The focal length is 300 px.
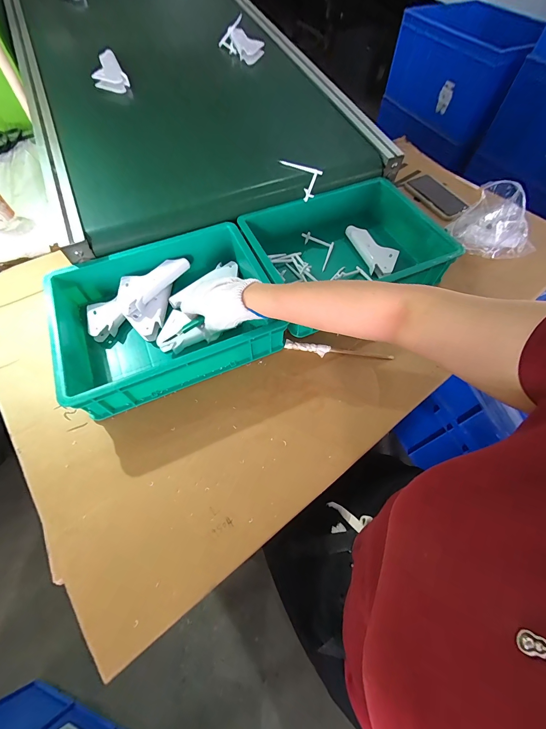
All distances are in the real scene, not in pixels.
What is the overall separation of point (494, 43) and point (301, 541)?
2.181m

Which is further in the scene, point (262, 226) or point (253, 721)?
point (253, 721)

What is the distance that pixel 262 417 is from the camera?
0.477 m

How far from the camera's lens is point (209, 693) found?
2.856 ft

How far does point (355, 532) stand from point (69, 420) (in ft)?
1.479

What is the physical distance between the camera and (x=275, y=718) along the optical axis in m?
0.833

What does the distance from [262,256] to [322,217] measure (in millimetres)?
195

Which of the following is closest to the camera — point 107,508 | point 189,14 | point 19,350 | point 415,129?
point 107,508

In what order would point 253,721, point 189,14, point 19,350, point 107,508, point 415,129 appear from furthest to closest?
point 415,129
point 189,14
point 253,721
point 19,350
point 107,508

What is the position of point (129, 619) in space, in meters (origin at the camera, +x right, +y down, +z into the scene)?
(-0.166, 0.296, 0.353)

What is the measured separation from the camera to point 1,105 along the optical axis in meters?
0.882

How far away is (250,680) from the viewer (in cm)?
87.9

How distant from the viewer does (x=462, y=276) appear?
669mm

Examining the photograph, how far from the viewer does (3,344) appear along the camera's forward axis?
53.0 cm

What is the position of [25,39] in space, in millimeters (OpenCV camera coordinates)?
(-598, -784, 734)

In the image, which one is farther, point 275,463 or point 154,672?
point 154,672

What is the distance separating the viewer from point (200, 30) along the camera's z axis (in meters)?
0.956

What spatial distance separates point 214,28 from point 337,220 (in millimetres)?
830

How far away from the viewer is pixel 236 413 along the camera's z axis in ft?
1.562

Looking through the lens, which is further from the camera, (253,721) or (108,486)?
(253,721)

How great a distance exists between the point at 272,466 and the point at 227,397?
12.8cm

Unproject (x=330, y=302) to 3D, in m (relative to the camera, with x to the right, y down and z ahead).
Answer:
(0.071, -0.077, 0.377)

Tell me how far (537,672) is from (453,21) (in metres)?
2.258
